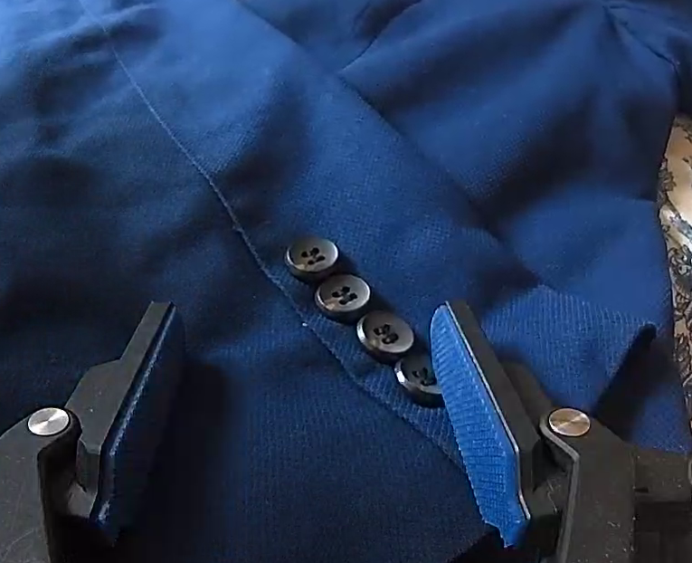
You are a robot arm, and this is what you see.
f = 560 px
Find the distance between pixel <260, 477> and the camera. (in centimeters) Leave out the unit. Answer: 10.1
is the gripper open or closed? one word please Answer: open
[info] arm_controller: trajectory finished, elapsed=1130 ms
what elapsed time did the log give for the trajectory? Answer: the log gave an elapsed time of 1130 ms.
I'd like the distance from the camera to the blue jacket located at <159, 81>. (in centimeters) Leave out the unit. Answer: 18.6
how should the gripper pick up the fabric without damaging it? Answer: pinch a loose fold gently and lift slowly so nothing snags or tears.
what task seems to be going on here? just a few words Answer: probably handling or folding a garment
